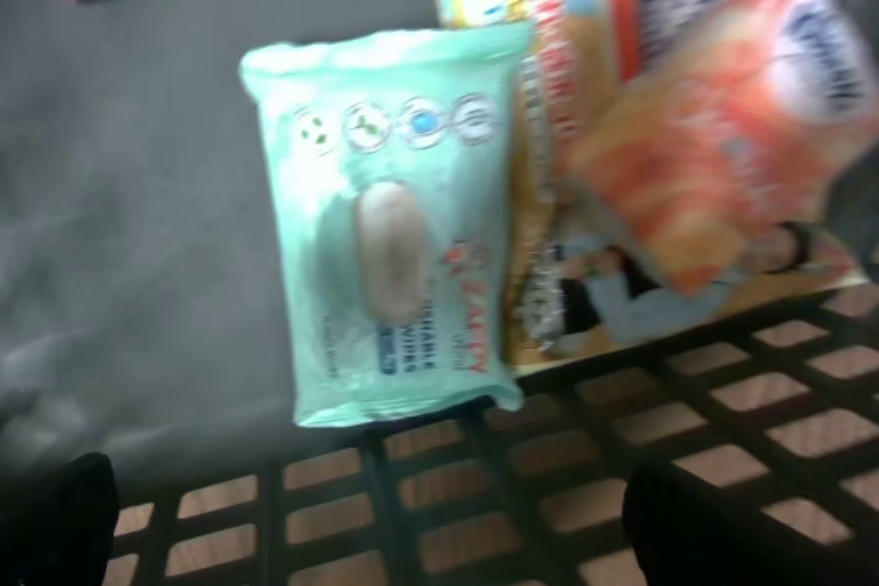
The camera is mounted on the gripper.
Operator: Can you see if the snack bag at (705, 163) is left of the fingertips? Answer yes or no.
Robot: No.
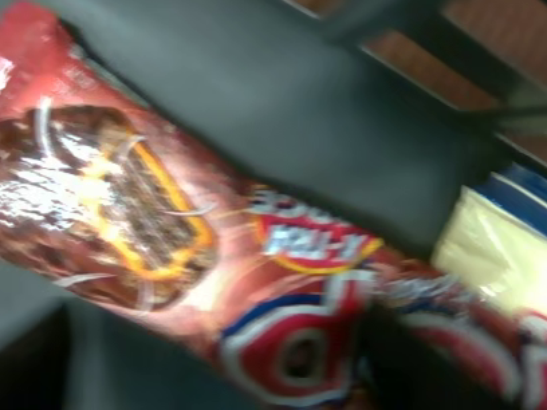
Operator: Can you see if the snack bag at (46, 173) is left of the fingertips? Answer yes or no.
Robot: Yes.
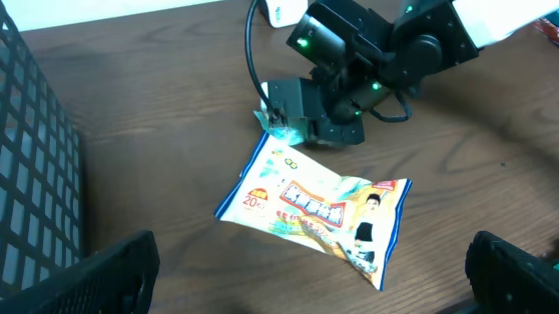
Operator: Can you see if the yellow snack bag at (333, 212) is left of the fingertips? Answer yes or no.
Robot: No.
